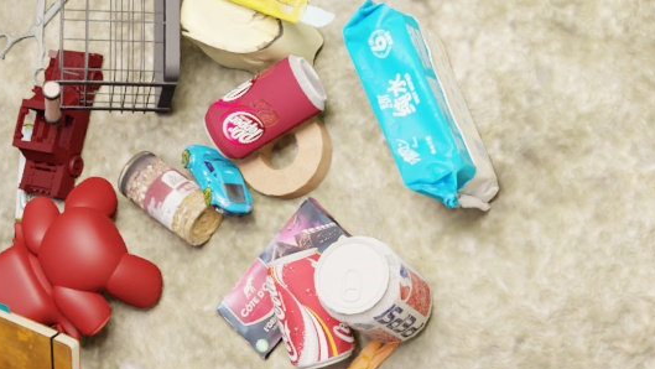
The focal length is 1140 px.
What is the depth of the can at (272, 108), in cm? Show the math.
Opposite edges: (212, 140), (318, 76)
Actual span ≈ 12.2 cm
Span in pixels = sqrt((318 - 212)^2 + (140 - 76)^2) = 124 px
Distance = focal length * actual span / span in pixels = 1140 * 12.2 / 124 = 112.2 cm
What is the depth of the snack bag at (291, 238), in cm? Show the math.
Opposite edges: (332, 216), (240, 335)
Actual span ≈ 15.0 cm
Span in pixels = sqrt((332 - 240)^2 + (335 - 216)^2) = 150 px
Distance = focal length * actual span / span in pixels = 1140 * 15.0 / 150 = 114.0 cm
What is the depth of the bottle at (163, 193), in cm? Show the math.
Opposite edges: (126, 163), (215, 232)
Actual span ≈ 11.7 cm
Span in pixels = sqrt((215 - 126)^2 + (232 - 163)^2) = 113 px
Distance = focal length * actual span / span in pixels = 1140 * 11.7 / 113 = 118.0 cm
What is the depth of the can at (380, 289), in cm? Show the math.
Opposite edges: (315, 289), (429, 289)
Actual span ≈ 10.3 cm
Span in pixels = 429 - 315 = 114 px
Distance = focal length * actual span / span in pixels = 1140 * 10.3 / 114 = 103.0 cm
